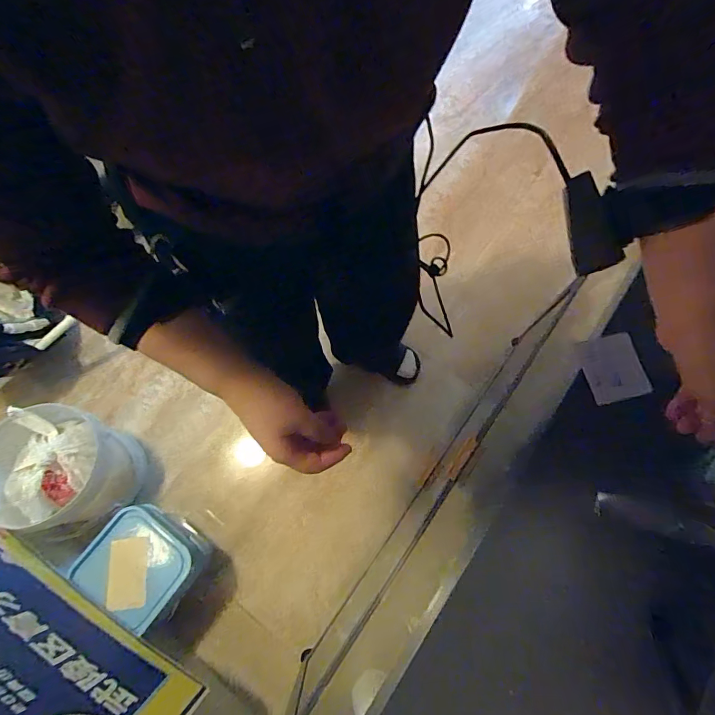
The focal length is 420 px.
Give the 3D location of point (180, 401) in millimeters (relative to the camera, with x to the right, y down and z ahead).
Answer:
(-500, 124, 1177)

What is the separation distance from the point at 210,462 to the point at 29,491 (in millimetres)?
392

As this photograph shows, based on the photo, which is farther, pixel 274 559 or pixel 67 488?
pixel 274 559

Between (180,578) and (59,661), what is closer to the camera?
(59,661)

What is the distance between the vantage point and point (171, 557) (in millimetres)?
868

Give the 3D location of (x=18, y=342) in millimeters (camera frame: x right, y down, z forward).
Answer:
(-774, -34, 944)

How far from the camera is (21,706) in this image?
0.548 m

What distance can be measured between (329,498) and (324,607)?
262 millimetres

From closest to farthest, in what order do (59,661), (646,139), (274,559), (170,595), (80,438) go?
(646,139)
(59,661)
(170,595)
(80,438)
(274,559)

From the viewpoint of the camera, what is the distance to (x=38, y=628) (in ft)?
2.231

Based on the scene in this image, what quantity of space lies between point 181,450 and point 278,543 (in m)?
0.362

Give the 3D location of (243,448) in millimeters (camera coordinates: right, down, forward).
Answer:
(-323, 257, 1186)

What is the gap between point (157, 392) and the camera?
1173 millimetres

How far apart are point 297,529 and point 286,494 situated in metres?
0.099

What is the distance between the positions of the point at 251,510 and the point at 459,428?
596mm

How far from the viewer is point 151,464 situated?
1.129 m

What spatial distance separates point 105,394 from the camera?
1.186 meters

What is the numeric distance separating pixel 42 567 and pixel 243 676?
1.644ft

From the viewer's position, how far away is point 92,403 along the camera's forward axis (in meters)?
1.148

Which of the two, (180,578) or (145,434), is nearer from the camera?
(180,578)

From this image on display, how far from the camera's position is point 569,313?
80.7 cm

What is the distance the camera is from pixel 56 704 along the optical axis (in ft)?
1.914

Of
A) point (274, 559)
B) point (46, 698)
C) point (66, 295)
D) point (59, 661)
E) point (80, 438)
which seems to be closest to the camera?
point (66, 295)
